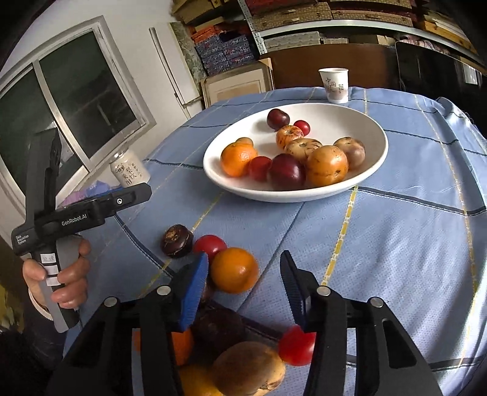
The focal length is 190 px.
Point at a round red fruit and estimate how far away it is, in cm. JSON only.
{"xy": [259, 165], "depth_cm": 20.6}
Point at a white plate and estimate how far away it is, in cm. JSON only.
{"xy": [330, 122], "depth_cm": 27.4}
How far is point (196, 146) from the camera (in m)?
0.400
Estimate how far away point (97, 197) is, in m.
0.119
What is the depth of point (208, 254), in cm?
15.8
